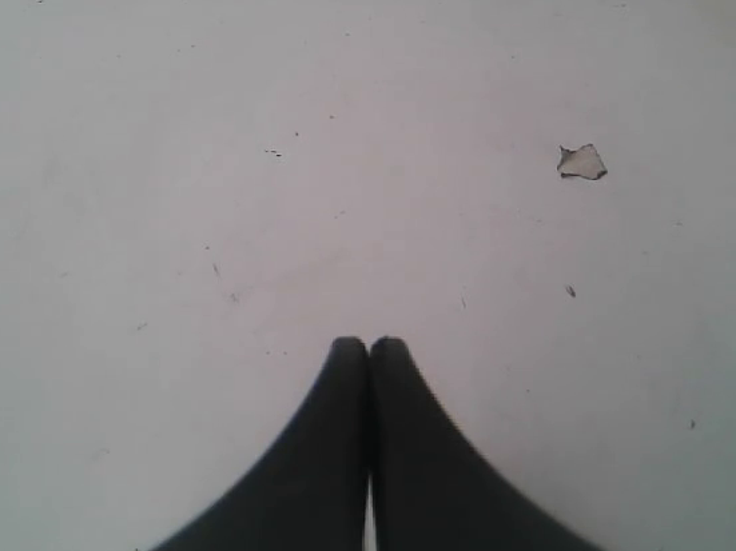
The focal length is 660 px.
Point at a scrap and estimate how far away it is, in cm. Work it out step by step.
Position in the image: (581, 163)
Opposite edges: (559, 162), (603, 162)
Apparent span = 603 − 559 = 44 px
Physical span ≈ 1.9 cm
Distance from the camera = focal length × physical span ÷ apparent span = 660 × 1.9 ÷ 44 = 28.5 cm
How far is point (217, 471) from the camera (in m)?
0.21
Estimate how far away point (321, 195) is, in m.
0.29
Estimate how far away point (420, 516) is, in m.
0.07
